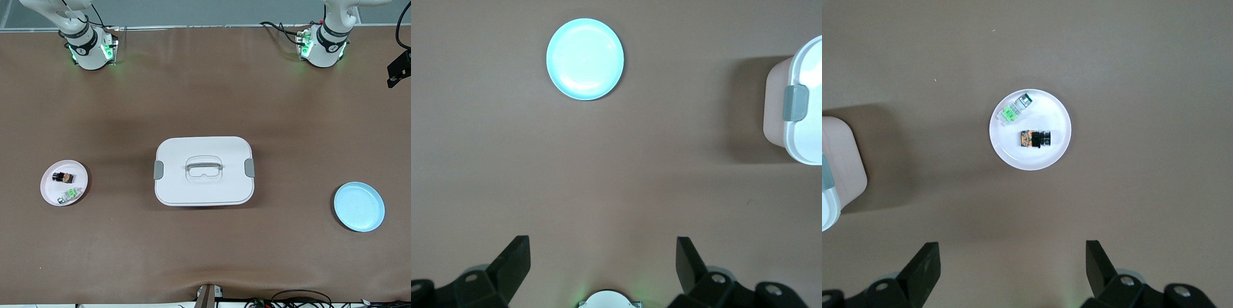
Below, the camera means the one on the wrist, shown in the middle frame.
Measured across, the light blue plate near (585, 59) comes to 184 mm.
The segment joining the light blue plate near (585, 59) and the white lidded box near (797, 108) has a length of 458 mm.
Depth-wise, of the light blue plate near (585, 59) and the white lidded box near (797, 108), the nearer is the white lidded box.
